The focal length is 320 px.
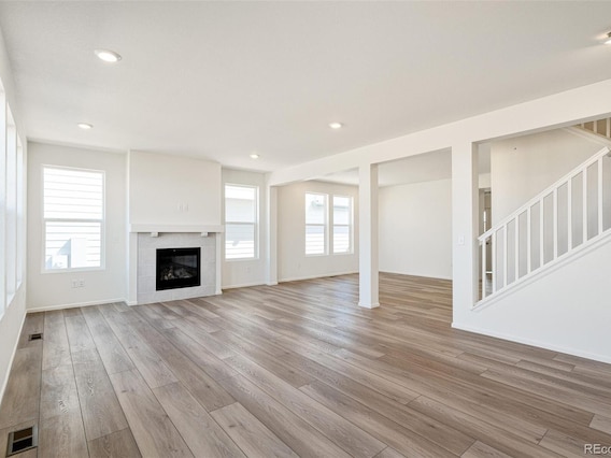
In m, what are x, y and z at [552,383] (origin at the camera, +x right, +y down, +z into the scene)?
(2.00, 1.25, 2.58)

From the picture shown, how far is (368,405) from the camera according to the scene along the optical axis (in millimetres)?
2270

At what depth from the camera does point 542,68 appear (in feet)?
9.00

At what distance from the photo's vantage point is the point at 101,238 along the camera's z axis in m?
5.63

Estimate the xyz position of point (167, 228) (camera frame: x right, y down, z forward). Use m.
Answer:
(-2.48, -0.01, 5.80)

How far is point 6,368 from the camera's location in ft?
8.89

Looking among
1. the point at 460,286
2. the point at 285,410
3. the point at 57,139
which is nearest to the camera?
the point at 285,410

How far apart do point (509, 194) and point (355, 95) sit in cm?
282

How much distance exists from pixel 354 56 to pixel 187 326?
3698 mm

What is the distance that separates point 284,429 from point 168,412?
2.73ft

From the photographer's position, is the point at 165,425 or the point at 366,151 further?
the point at 366,151

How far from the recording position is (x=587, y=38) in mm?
2328

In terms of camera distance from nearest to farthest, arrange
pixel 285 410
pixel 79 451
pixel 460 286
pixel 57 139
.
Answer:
pixel 79 451, pixel 285 410, pixel 460 286, pixel 57 139

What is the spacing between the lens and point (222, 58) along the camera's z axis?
2.62 meters

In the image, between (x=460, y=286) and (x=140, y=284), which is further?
(x=140, y=284)

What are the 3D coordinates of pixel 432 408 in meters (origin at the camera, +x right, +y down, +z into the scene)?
(0.89, 1.25, 2.23)

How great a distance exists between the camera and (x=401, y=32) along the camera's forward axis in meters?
2.27

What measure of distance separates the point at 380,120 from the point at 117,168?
4656mm

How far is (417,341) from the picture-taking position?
3586 mm

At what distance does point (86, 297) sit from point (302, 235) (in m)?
4.76

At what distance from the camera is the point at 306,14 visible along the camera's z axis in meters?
2.09

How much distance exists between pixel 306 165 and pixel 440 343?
417 cm

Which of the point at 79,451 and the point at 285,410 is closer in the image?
the point at 79,451
